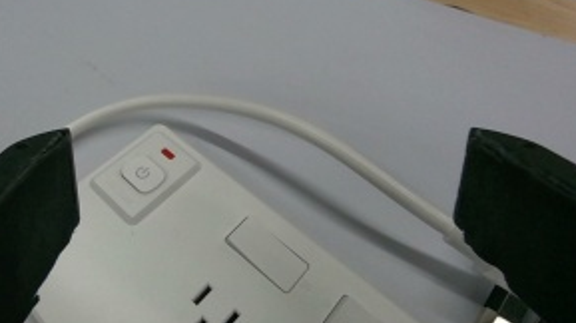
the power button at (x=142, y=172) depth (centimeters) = 17.6
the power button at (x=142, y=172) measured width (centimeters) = 1.3
